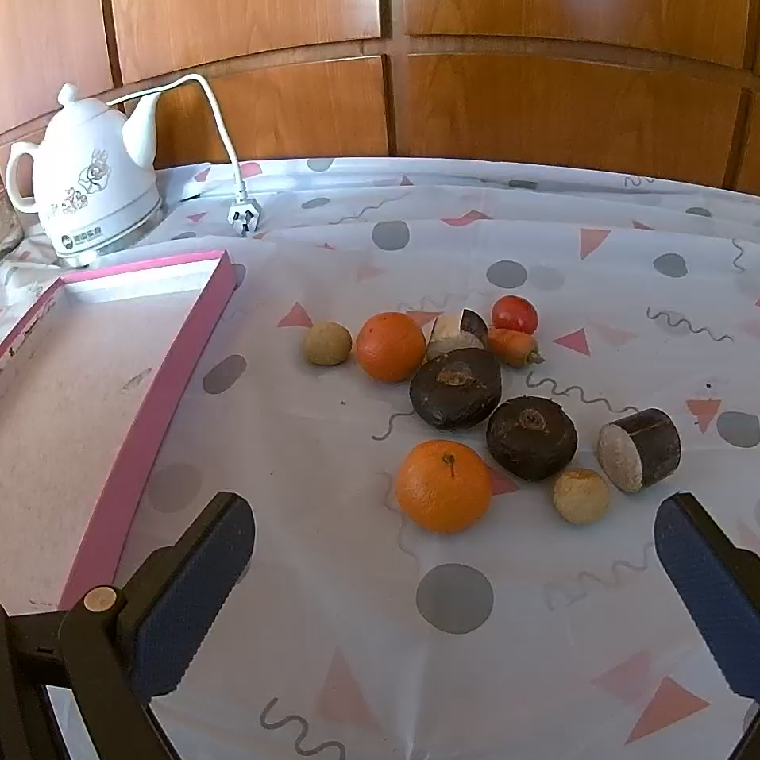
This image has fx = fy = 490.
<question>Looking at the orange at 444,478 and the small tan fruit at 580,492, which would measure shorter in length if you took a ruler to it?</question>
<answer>The small tan fruit.</answer>
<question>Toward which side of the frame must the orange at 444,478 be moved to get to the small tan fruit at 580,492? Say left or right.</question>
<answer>Right.</answer>
